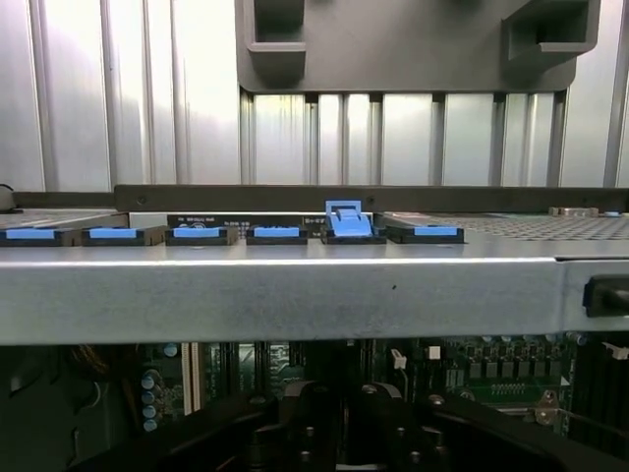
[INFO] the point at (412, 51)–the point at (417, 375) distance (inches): 8
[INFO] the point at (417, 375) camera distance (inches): 9
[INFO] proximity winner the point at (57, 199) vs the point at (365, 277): point at (365, 277)
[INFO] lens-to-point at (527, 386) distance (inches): 10
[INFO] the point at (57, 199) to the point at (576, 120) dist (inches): 13
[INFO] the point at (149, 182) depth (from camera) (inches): 9
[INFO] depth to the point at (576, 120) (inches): 10
